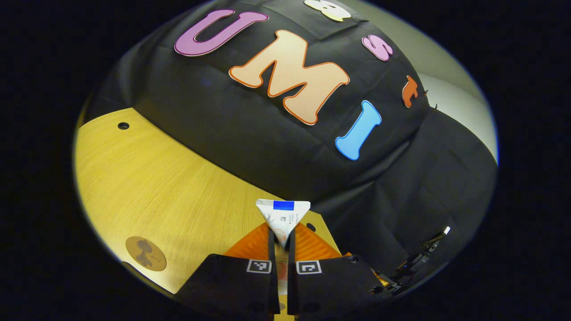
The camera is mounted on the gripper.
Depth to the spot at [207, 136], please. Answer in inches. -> ~17.5in.
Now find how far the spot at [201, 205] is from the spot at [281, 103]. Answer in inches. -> ~16.8in.
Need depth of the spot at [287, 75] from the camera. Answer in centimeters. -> ~38.8cm.
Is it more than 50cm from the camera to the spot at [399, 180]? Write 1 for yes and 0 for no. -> 1
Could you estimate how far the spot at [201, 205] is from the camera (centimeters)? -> ~31.5cm.
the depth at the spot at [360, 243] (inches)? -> ~24.6in.
